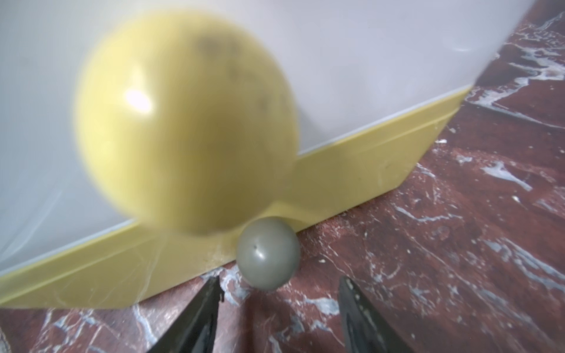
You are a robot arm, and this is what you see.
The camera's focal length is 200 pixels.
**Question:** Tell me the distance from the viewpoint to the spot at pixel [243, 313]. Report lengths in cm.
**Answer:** 11.0 cm

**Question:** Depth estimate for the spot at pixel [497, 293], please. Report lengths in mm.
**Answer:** 101 mm

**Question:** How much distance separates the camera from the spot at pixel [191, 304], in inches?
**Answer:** 2.9 in

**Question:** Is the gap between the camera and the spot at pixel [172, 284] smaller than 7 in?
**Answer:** Yes

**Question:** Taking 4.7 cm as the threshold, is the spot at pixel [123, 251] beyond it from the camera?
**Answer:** Yes

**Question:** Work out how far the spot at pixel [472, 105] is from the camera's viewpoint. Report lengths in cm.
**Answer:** 16.4 cm

